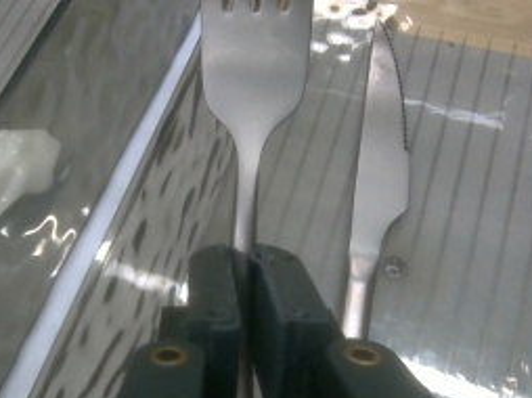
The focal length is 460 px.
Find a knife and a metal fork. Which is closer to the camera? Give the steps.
Knife: pixel (384, 162), depth ≈ 18.7 cm
Metal fork: pixel (254, 30), depth ≈ 9.5 cm
Depths: 9.5 < 18.7
Closer: metal fork
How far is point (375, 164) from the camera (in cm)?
18.6
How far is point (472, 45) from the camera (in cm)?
20.0
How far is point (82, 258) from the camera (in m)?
0.192
